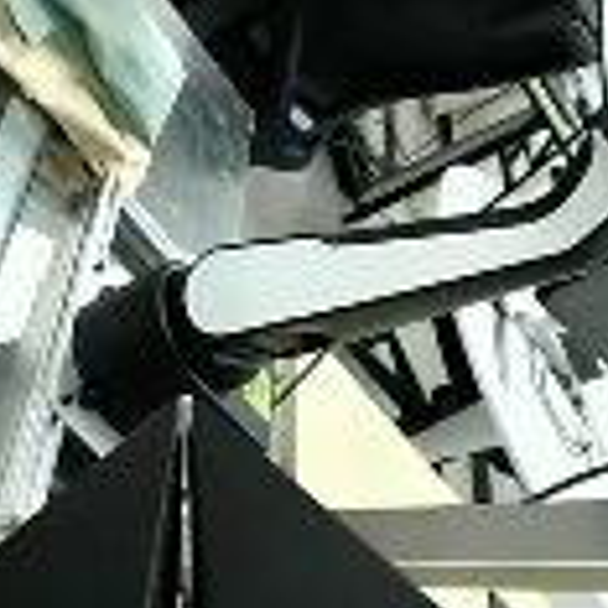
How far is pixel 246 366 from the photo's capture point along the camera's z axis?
766mm

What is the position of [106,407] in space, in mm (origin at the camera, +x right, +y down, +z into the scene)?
(-124, 66, 781)

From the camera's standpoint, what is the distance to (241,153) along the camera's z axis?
122.2cm

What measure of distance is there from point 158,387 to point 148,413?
23mm

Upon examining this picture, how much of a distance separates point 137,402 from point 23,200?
0.176m

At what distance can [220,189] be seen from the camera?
1144 millimetres

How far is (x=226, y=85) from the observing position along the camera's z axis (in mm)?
1260

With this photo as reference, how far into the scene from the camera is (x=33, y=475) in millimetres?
704

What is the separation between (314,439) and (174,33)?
0.428 meters

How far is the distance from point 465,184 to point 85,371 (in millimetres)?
1258

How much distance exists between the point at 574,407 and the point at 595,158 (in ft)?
4.360

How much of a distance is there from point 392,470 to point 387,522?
596 mm

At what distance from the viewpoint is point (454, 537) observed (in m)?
0.509

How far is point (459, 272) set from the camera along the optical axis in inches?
27.45

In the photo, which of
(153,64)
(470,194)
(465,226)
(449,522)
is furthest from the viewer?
(470,194)

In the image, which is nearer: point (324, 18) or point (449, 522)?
point (449, 522)

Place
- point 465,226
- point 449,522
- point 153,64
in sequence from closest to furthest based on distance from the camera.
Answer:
point 449,522 → point 465,226 → point 153,64

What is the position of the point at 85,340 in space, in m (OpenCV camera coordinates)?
(-0.138, 0.023, 0.785)

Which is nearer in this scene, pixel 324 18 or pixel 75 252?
pixel 75 252

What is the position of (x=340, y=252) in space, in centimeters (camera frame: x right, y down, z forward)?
(2.1, -3.0, 72.5)

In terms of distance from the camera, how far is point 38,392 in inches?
29.42

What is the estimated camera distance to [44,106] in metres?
0.905
